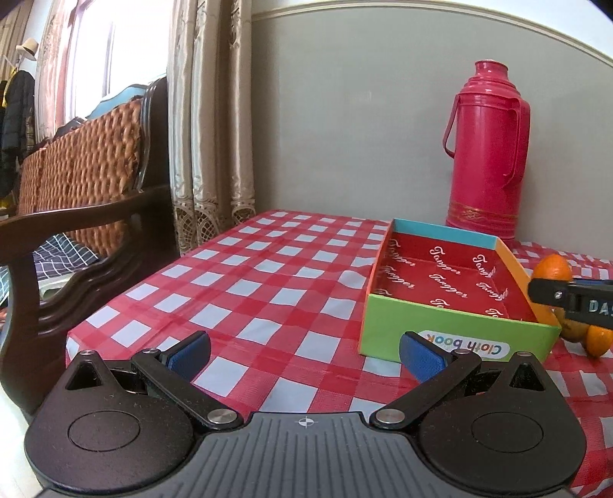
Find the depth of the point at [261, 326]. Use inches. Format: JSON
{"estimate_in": 10.2}

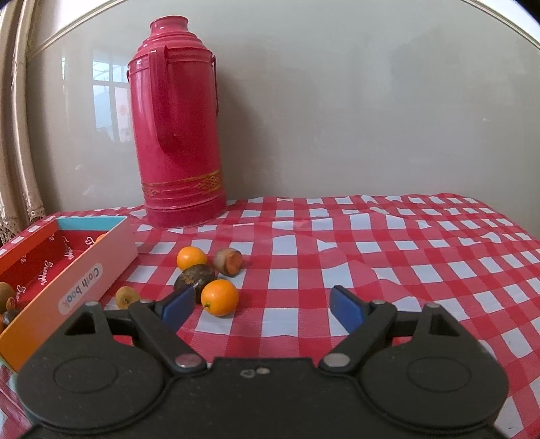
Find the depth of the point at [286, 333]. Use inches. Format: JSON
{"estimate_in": 7.5}

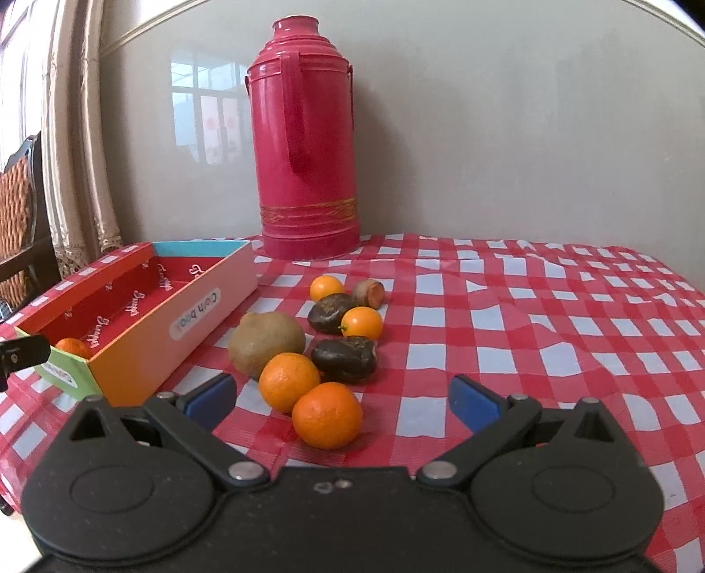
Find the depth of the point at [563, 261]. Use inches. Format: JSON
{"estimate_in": 16.1}

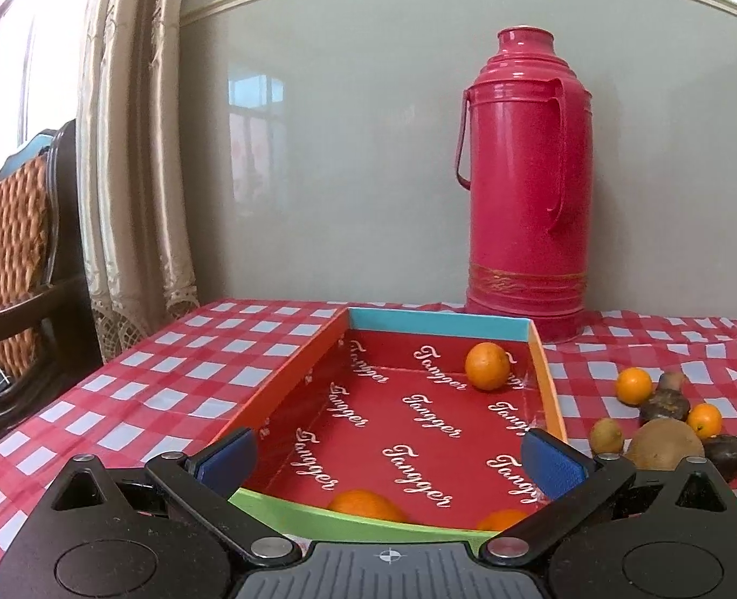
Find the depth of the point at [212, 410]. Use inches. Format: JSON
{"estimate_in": 12.2}

